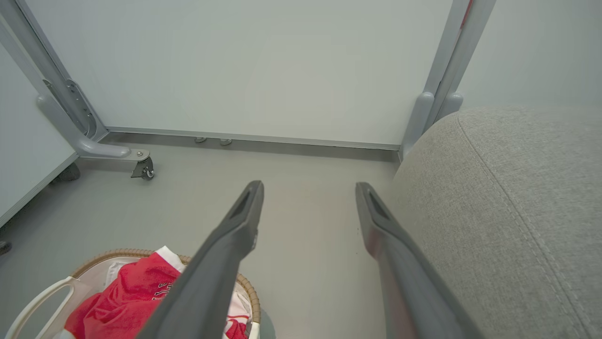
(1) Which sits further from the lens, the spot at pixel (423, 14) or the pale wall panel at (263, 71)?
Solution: The pale wall panel at (263, 71)
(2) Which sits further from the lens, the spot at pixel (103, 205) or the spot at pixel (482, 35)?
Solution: The spot at pixel (103, 205)
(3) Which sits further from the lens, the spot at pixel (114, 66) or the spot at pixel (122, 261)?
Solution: The spot at pixel (114, 66)
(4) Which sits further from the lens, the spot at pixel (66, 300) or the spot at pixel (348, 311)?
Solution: The spot at pixel (348, 311)
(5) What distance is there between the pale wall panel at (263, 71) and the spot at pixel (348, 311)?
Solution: 0.540m
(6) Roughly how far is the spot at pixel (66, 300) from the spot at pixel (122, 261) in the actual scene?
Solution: 0.083m
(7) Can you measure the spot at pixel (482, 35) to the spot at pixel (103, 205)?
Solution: 0.977m
